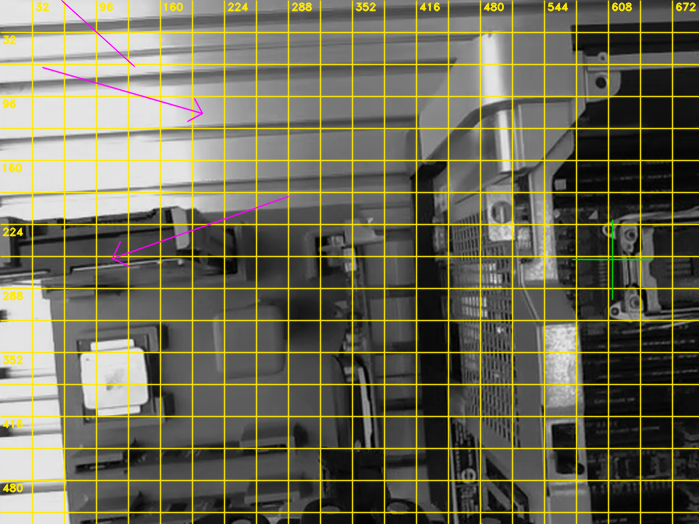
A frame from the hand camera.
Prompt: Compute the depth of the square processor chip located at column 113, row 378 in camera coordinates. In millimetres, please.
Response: Around 342 millimeters.

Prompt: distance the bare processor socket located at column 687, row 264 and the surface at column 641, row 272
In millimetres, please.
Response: Straight line: 36 millimeters.

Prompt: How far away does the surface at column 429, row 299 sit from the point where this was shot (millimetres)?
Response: Close to 364 millimeters.

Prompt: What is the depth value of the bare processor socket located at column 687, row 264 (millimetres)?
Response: The bare processor socket located at column 687, row 264 sits about 372 millimeters away.

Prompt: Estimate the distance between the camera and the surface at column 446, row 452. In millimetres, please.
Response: Roughly 363 millimeters from the viewpoint.

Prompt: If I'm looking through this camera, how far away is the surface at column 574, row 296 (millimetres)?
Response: Somewhere near 368 millimeters.

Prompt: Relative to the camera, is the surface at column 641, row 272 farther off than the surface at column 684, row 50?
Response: Yes

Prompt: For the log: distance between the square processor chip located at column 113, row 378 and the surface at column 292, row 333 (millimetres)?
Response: I'd say 121 millimeters.

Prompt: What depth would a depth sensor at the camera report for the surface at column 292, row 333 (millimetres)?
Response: I'd say 365 millimeters.

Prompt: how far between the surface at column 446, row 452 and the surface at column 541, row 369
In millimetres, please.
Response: I get 175 millimeters.

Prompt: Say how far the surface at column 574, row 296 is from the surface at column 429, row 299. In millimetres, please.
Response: 99 millimeters or so.

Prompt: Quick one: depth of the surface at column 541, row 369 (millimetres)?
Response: Roughly 212 millimeters.

